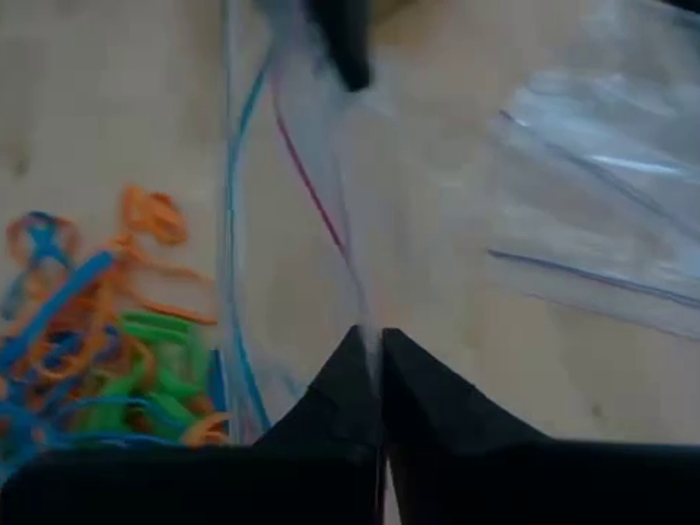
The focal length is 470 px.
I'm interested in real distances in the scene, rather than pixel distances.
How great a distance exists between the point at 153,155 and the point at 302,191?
10.2cm

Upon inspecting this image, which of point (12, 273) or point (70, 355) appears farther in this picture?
point (12, 273)

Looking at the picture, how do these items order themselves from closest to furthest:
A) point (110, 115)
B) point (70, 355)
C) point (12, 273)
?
1. point (70, 355)
2. point (12, 273)
3. point (110, 115)

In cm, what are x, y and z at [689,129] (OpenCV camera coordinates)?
(22.0, -8.7, 31.6)

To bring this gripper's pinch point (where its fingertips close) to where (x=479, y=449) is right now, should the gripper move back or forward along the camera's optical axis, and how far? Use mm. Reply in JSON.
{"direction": "back", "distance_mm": 55}

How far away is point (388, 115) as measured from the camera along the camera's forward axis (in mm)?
321

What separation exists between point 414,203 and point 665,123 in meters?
0.178

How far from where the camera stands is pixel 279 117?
0.319 m

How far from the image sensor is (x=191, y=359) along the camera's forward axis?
24.2 cm

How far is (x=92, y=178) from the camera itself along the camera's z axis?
29.4 centimetres

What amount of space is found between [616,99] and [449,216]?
0.150 meters

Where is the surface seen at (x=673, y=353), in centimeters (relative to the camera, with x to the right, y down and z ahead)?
(17.3, 4.9, 26.1)

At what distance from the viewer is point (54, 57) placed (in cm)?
33.5

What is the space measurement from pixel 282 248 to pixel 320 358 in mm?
69

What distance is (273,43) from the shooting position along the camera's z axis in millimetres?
347

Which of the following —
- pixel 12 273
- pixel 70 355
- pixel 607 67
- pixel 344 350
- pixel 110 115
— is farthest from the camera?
pixel 607 67

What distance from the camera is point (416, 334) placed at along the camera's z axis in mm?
260

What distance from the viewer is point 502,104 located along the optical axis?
0.328 meters

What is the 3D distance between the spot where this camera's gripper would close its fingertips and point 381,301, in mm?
158

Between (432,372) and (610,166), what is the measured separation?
11.22 inches

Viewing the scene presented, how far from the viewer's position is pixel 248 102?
0.323 meters

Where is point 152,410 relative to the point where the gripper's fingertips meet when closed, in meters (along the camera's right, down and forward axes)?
(-0.096, 0.049, 0.102)

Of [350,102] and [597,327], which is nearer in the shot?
[597,327]

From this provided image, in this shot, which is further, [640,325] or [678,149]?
[678,149]

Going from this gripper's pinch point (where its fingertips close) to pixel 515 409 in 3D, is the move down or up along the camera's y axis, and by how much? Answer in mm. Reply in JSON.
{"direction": "down", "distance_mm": 56}

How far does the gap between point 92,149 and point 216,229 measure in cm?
10.7

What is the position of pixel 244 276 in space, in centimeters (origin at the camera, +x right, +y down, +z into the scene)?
(-6.1, 0.8, 27.0)
